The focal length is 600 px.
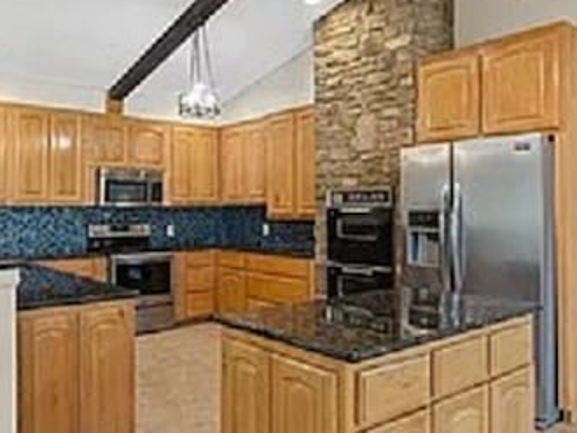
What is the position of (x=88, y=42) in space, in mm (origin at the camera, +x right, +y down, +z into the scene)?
(-1890, -1636, 5483)

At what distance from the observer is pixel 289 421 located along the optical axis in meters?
1.97

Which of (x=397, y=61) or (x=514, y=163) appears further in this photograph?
(x=397, y=61)

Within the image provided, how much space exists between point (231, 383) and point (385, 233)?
2.94m

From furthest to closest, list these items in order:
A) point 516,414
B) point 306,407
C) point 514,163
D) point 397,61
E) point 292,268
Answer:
point 292,268 > point 397,61 > point 514,163 > point 516,414 > point 306,407

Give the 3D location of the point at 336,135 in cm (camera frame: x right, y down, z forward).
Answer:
(42, -75, 561)

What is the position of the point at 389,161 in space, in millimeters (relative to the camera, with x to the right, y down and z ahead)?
(818, -457, 5129)

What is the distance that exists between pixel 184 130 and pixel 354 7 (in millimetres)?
2584

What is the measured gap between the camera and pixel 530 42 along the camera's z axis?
407cm

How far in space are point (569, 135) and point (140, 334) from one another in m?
4.42

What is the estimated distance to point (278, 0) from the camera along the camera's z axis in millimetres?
5451

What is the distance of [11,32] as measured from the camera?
5.02 meters

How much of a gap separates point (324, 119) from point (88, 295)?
339 cm

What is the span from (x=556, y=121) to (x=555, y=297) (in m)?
1.10

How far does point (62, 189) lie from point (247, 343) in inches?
179

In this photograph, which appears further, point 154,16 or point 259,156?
point 259,156

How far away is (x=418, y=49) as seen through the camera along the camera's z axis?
4.96m

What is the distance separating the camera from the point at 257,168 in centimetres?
687

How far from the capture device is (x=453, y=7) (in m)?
5.25

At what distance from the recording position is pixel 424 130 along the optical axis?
4.72 metres

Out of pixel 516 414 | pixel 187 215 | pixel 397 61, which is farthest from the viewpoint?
pixel 187 215

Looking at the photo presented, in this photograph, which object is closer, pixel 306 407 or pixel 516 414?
pixel 306 407

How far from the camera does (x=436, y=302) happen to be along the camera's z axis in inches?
105
